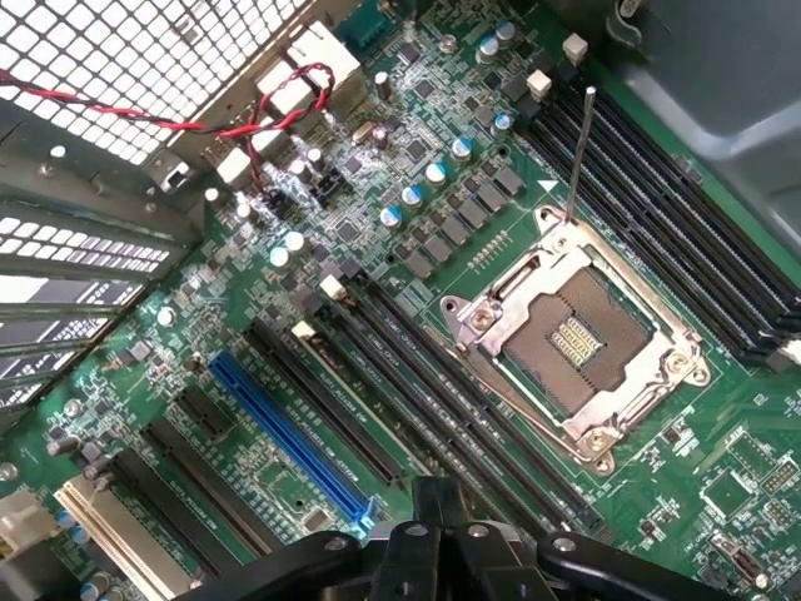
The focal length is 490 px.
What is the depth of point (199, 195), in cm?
21.2
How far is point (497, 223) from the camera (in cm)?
21.1
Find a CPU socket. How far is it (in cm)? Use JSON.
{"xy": [583, 344], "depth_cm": 20.9}
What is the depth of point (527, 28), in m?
0.21
